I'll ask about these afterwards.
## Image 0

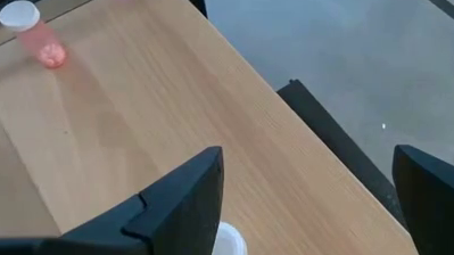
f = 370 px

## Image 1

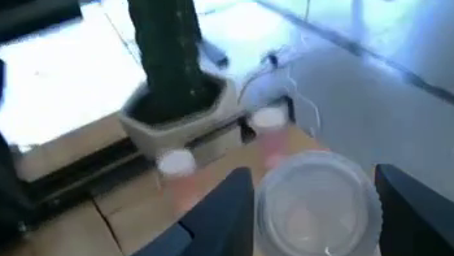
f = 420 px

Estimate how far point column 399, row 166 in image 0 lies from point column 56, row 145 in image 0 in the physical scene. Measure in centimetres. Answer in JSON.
{"estimate_cm": 28.7}

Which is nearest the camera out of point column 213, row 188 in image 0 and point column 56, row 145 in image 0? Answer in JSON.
{"estimate": "point column 213, row 188 in image 0"}

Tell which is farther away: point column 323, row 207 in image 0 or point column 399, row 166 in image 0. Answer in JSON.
{"estimate": "point column 323, row 207 in image 0"}

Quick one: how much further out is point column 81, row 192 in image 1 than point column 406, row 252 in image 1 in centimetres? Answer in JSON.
{"estimate_cm": 52.8}

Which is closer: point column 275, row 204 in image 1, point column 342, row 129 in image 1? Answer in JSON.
{"estimate": "point column 275, row 204 in image 1"}

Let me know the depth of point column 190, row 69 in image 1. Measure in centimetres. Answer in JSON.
{"estimate_cm": 48.5}

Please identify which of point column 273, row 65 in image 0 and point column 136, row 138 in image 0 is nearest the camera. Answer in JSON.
{"estimate": "point column 136, row 138 in image 0"}

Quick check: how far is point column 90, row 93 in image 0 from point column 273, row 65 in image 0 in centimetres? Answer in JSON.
{"estimate_cm": 126.1}

